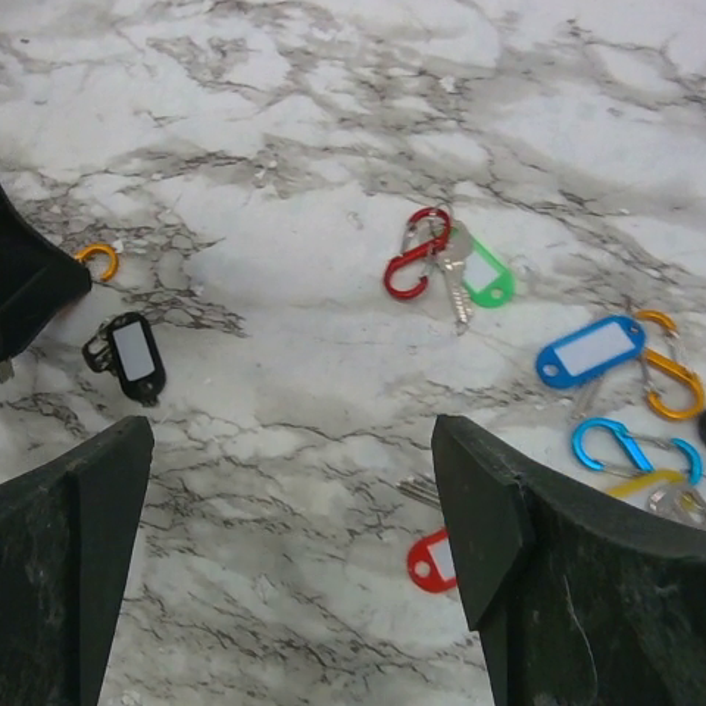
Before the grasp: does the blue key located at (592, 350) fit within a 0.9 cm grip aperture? No.
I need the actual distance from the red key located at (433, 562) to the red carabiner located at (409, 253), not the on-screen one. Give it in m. Just about 0.142 m.
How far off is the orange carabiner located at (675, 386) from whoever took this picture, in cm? Estimated at 25.0 cm.
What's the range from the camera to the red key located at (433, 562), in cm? Roughly 23.7 cm.
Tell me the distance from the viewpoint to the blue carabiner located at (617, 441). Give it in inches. 9.6 in, roughly.
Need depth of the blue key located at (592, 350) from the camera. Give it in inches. Depth: 10.0 in.
